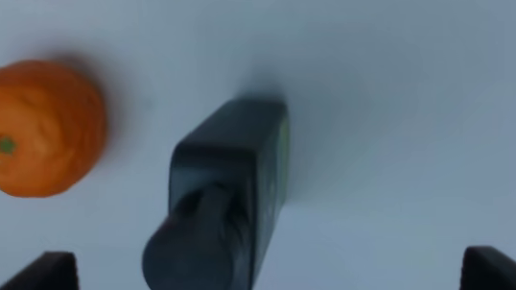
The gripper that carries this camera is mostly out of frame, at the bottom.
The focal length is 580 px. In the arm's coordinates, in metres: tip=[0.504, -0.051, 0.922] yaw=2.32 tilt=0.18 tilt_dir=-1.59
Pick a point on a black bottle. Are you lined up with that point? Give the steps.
Black bottle: at (219, 205)
Where the gripper would land: (305, 91)
Offset right in the image ≈ -0.025 m
Offset up in the image ≈ -0.015 m
Image right, in the arm's axes = (cos(yaw), sin(yaw)) = (cos(2.32), sin(2.32)) = (-0.681, 0.732)
Image up, in the arm's axes = (-sin(yaw), cos(yaw)) = (-0.732, -0.681)
Move = offset right × image right + offset up × image up = -0.025 × (-0.681, 0.732) + (-0.015) × (-0.732, -0.681) = (0.028, -0.008) m
New position = tip + move = (0.504, -0.051) + (0.028, -0.008) = (0.532, -0.059) m
Distance to move = √(0.028² + (-0.008)²) = 0.029 m
Lined up (within 0.02 m)? 0.029 ≥ 0.02, so no
